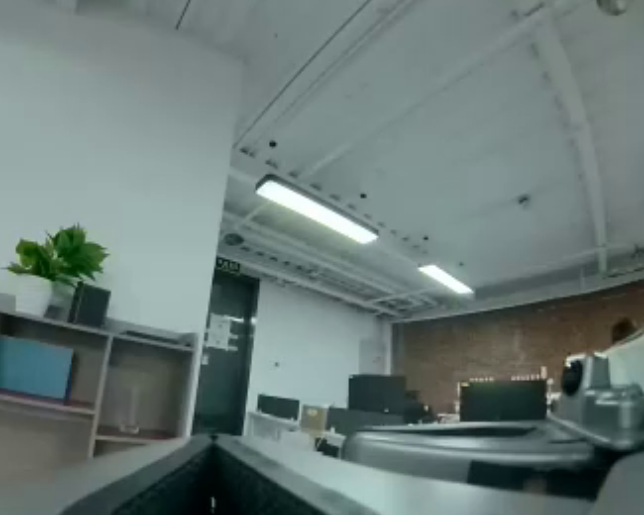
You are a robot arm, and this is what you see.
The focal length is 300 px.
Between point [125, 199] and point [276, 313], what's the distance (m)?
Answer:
3.59
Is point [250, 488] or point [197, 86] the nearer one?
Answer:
point [250, 488]
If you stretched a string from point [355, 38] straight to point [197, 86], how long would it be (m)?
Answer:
0.91
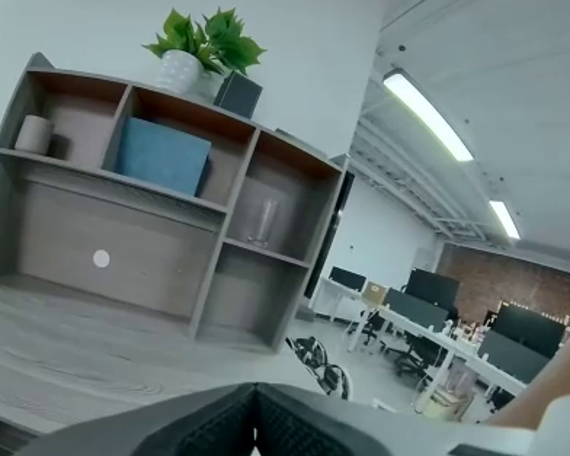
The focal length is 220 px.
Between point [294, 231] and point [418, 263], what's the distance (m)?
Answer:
4.99
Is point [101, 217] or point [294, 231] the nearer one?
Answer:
point [101, 217]
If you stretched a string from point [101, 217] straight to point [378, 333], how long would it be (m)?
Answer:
3.61
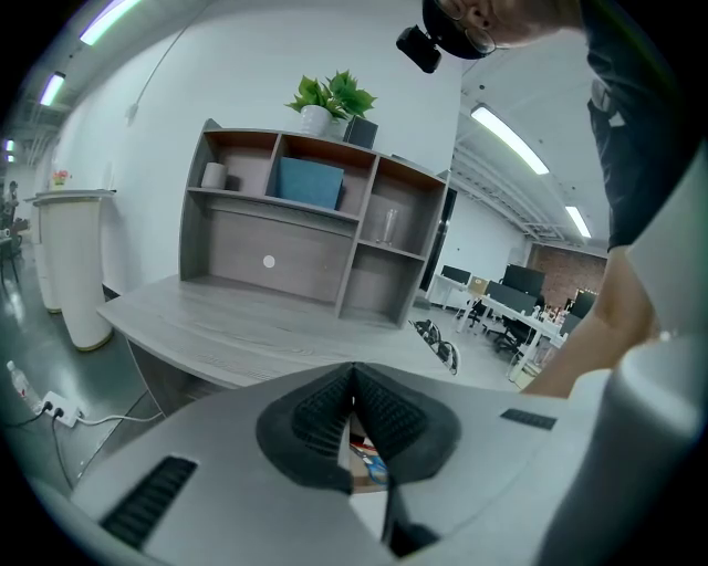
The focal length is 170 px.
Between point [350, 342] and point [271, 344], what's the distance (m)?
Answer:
0.21
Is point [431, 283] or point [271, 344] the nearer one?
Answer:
point [271, 344]
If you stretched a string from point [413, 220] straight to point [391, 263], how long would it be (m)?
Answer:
0.20
